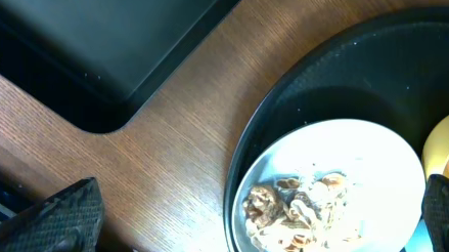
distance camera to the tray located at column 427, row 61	30.3cm.
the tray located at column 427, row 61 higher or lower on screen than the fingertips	Higher.
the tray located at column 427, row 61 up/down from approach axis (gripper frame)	Down by 4.8cm.
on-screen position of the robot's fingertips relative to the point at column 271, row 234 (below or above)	Above.
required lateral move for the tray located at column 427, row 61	Right.
